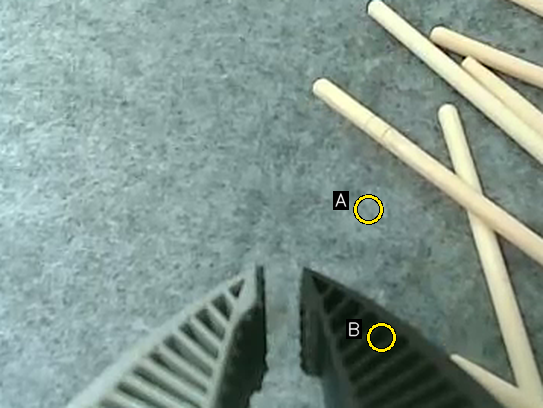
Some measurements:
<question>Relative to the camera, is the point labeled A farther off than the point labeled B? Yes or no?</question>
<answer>Yes.</answer>
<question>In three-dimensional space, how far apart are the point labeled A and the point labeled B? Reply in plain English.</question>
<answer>The vector from the point labeled A to the point labeled B has a length of 8.2 cm.</answer>
